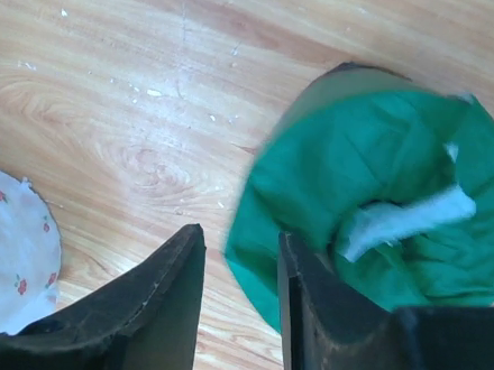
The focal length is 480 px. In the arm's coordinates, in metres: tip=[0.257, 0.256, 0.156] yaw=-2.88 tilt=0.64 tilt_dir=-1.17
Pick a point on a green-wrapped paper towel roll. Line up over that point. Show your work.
Green-wrapped paper towel roll: at (386, 176)
Spot straight below the gripper: (247, 216)
Gap right in the image ≈ 0.048 m
Gap up in the image ≈ 0.013 m
Image right, in the arm's axes = (cos(yaw), sin(yaw)) = (cos(-2.88), sin(-2.88)) = (-0.966, -0.259)
Image up, in the arm's axes = (-sin(yaw), cos(yaw)) = (0.259, -0.966)
Move = gap right × image right + gap up × image up = 0.048 × (-0.966, -0.259) + 0.013 × (0.259, -0.966) = (-0.043, -0.025) m
Target = tip + move = (0.257, 0.256) + (-0.043, -0.025) = (0.214, 0.231) m
Distance to move = √((-0.043)² + (-0.025)²) = 0.050 m
Lined up before the move (within 0.02 m)? 0.050 ≥ 0.02, so no
